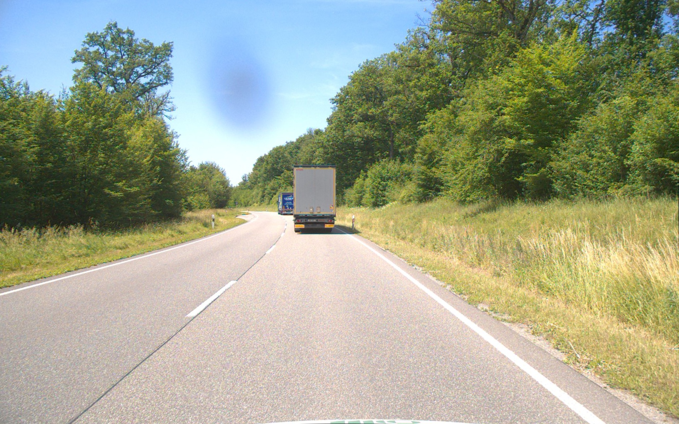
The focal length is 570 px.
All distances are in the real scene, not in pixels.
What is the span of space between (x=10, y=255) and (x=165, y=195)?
33.1 metres

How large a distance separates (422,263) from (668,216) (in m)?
6.21

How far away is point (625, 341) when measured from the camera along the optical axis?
6.79 metres

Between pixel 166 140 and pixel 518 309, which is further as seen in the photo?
pixel 166 140

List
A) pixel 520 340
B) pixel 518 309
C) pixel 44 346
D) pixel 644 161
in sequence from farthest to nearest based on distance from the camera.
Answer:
pixel 644 161
pixel 518 309
pixel 520 340
pixel 44 346

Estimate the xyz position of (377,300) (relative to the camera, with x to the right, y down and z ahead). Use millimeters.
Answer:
(544, 1497, 9725)

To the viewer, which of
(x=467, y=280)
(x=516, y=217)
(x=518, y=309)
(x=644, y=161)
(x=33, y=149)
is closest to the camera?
(x=518, y=309)

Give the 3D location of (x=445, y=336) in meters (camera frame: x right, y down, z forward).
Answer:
(1.22, 1.49, 6.95)

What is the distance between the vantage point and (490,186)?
27.3 meters

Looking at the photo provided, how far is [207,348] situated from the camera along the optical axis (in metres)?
6.33

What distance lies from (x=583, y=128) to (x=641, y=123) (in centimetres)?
611

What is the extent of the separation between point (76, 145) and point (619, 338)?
30895mm

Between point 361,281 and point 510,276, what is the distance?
3.63 metres

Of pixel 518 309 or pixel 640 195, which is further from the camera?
pixel 640 195

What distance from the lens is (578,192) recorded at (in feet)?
69.4

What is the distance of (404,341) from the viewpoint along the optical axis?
668 centimetres

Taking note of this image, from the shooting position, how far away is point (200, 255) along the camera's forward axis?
1911cm

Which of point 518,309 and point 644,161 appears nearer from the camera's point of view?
point 518,309

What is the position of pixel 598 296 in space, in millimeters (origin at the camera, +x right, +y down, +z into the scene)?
(4086, 1363, 9220)

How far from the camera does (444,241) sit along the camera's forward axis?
68.2ft

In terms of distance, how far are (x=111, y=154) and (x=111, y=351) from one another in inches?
1168

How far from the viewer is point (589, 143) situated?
67.2 ft

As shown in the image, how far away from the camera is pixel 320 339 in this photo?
6.76 m
